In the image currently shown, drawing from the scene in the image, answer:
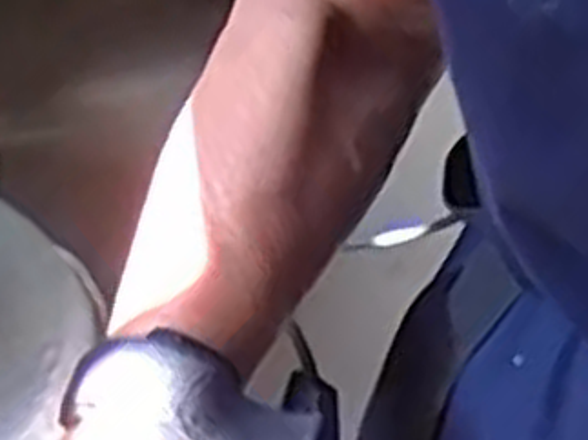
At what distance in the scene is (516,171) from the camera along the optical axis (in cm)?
29.7

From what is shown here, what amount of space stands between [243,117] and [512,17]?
6.14 inches

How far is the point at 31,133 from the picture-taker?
1680 millimetres

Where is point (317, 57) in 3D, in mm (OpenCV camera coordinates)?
(7, -51, 420)

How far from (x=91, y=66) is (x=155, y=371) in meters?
1.565

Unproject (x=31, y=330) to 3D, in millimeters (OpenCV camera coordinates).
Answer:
(-202, 85, 1012)

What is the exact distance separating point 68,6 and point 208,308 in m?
1.621

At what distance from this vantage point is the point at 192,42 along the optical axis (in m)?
1.979

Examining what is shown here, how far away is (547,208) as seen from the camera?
29.7cm

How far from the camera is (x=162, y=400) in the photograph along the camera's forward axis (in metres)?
0.372

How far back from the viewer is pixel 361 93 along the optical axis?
0.433 meters

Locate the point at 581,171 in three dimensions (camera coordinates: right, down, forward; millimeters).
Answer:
(59, -10, 283)

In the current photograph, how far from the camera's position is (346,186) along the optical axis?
0.429 m

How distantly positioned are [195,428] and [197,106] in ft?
0.370

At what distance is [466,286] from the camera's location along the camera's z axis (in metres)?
0.425

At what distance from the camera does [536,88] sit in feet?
0.910
